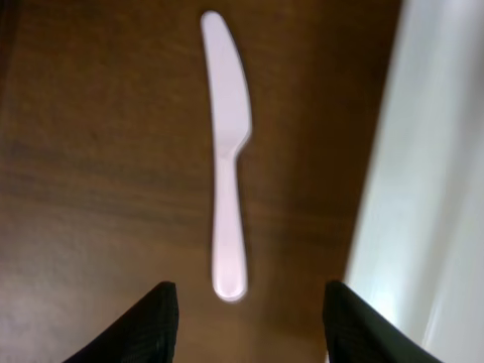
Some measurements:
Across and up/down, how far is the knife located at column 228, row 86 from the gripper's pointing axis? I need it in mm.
left: 14, up: 38
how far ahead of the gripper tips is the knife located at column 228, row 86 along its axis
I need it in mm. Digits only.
129
